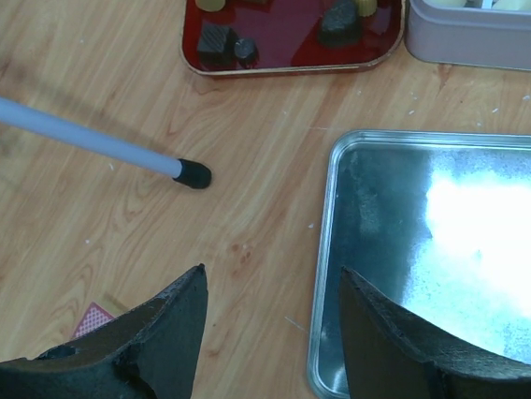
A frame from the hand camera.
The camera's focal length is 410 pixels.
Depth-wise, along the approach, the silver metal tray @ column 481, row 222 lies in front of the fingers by 8.9cm.
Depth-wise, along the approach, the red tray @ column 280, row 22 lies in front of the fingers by 24.3cm.
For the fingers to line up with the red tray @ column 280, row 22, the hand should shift 0.5cm right.
